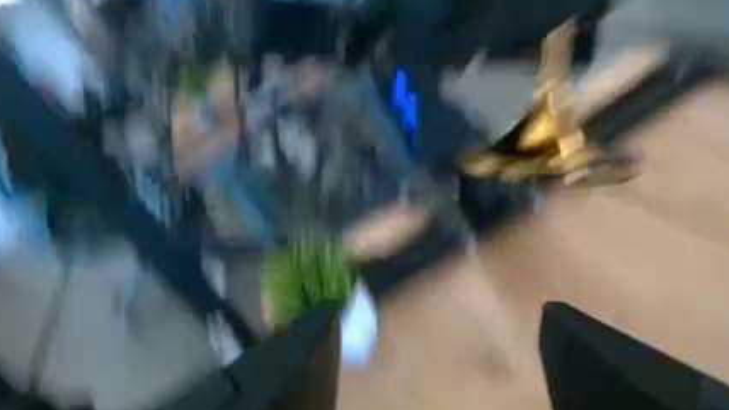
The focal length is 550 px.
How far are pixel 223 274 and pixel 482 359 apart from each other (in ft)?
1.04

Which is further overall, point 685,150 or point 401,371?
point 685,150

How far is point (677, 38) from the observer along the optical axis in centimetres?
262.1

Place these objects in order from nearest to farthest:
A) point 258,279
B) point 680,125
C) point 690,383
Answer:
point 690,383
point 258,279
point 680,125

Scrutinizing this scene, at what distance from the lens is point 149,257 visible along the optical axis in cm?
62.0

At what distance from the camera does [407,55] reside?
0.24 m

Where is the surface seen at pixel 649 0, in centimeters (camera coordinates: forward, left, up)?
(309.7, -162.6, 116.2)

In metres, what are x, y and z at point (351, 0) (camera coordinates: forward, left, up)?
(0.228, 0.005, 0.083)

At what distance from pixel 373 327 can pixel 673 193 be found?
38.5 cm

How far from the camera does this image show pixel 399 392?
0.59 meters

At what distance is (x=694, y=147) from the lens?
0.66 meters

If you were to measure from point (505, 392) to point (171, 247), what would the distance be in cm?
39.1

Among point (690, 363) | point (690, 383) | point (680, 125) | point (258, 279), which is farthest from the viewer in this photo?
point (680, 125)

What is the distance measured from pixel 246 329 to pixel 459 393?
0.917 feet

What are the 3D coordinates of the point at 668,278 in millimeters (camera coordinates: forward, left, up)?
(528, -303, -73)

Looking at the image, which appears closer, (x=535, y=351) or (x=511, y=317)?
(x=535, y=351)

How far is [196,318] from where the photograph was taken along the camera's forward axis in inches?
25.78

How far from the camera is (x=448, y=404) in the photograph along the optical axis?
0.54m

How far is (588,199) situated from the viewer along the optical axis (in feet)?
2.24

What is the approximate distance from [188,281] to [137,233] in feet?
0.26

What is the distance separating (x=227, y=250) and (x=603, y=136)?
52.4 centimetres

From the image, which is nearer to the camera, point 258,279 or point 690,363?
point 690,363

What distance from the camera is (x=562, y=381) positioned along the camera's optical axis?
9.2 centimetres
